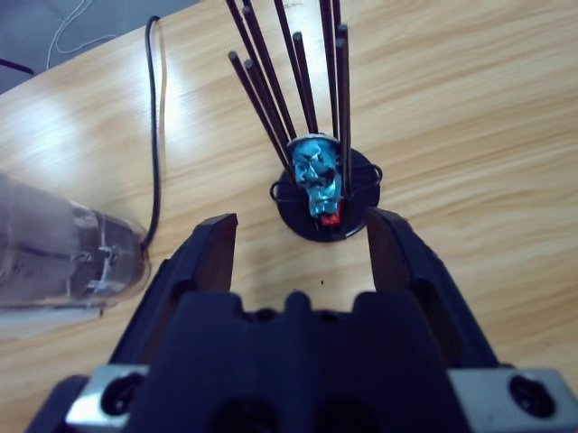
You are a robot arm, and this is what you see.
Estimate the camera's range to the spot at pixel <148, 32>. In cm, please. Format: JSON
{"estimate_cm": 39.5}
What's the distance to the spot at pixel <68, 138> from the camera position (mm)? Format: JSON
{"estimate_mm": 387}
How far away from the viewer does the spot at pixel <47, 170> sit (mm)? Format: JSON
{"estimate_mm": 379}
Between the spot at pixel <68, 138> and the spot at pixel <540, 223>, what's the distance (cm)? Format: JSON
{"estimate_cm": 59.5}
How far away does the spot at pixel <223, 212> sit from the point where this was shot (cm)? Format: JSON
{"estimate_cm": 31.1}
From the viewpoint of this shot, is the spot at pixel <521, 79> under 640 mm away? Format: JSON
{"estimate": true}
